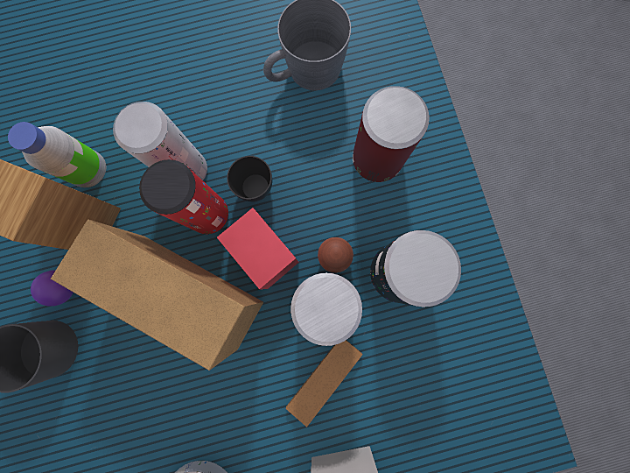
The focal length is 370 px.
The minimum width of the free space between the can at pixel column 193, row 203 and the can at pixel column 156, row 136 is 0.013 m.
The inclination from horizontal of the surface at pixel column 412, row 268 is 0 degrees.
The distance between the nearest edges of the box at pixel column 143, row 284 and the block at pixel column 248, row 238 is 0.016 m.
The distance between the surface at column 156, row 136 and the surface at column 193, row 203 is 0.072 m.
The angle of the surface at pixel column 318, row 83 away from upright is 8 degrees.
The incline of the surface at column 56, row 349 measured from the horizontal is 89 degrees.
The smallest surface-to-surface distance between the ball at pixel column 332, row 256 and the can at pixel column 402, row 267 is 0.025 m.
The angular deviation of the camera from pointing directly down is 8 degrees.
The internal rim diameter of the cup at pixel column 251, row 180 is 0.050 m.
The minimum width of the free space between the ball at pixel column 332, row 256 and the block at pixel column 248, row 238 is 0.025 m.
